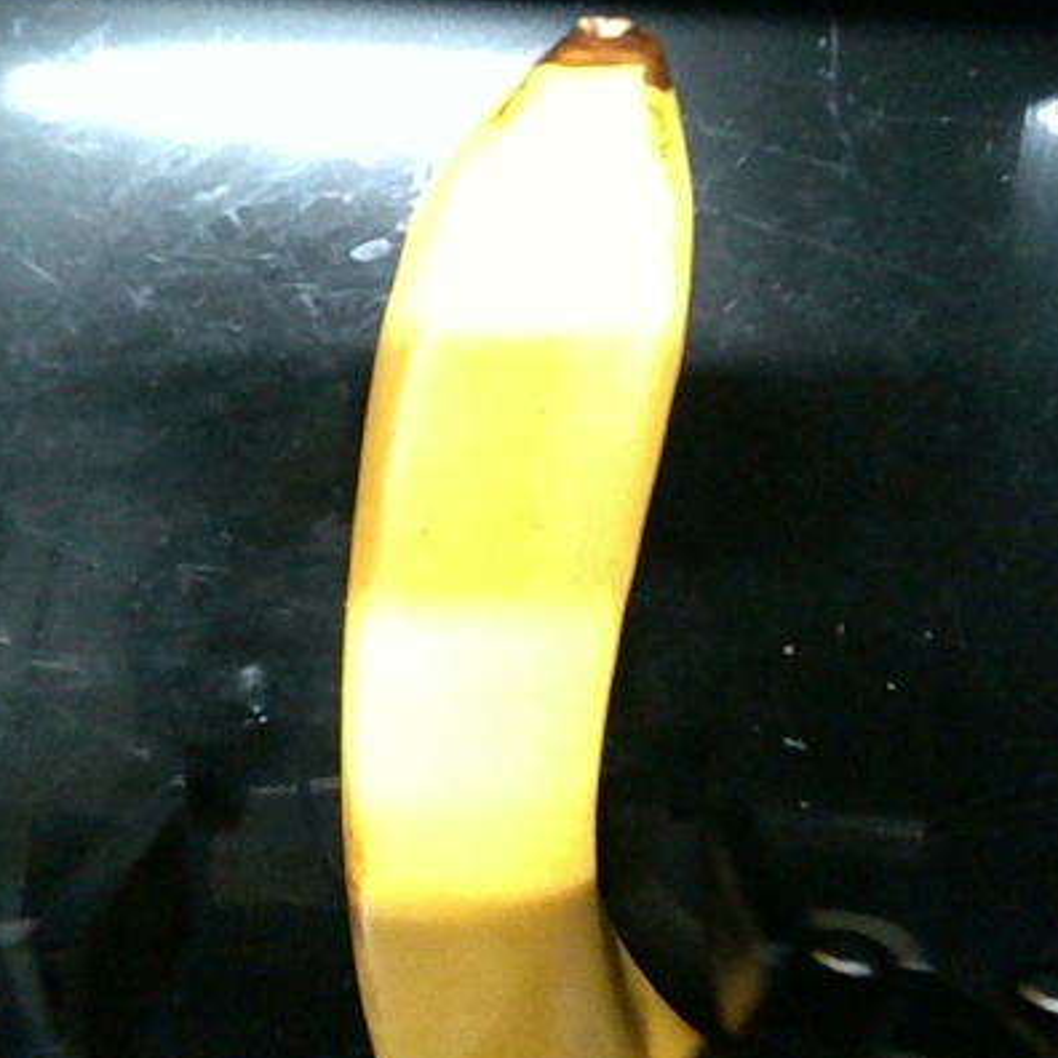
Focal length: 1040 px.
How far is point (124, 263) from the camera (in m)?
0.14
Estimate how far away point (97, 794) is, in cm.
16.1
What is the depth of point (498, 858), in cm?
12.3
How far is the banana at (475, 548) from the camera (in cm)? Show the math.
Actual span ≈ 3.4 cm
Edge pixels: (351, 550), (639, 547)
Apparent span = √((639 - 351)² + (550 - 547)²) = 288 px
Distance from the camera = focal length × actual span / apparent span = 1040 × 3.4 / 288 = 12.3 cm
